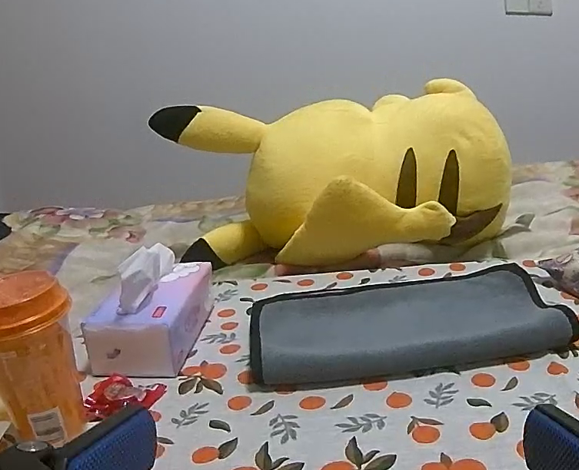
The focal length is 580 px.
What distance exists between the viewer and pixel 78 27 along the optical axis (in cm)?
175.9

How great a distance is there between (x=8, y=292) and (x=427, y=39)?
1656 millimetres

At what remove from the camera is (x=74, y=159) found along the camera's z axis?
189.7 centimetres

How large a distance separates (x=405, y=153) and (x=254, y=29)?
1153 millimetres

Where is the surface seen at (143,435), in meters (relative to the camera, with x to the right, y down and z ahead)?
(-0.037, 0.049, 0.133)

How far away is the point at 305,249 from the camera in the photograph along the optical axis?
752mm

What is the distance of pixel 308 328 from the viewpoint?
0.551 meters

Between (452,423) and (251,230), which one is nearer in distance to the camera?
(452,423)

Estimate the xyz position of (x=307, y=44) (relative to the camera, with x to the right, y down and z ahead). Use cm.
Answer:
(5.0, -61.0, 176.5)

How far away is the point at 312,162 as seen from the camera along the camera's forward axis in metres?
0.765

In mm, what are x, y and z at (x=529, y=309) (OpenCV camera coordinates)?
(239, 73, 534)

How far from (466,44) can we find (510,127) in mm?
318

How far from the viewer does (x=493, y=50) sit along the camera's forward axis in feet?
5.717

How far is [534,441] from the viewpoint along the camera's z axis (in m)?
0.127

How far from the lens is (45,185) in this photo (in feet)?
6.334

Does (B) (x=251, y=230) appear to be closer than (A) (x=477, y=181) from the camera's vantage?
No

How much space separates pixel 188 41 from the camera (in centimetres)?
177.2

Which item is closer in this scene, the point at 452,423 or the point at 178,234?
the point at 452,423

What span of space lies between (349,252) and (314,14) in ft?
4.010

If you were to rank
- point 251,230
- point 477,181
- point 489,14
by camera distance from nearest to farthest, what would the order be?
point 477,181 < point 251,230 < point 489,14

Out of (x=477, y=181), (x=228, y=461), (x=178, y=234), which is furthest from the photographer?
(x=178, y=234)

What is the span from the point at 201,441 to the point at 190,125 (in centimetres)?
49.4

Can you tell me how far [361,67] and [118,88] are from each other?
0.800 meters
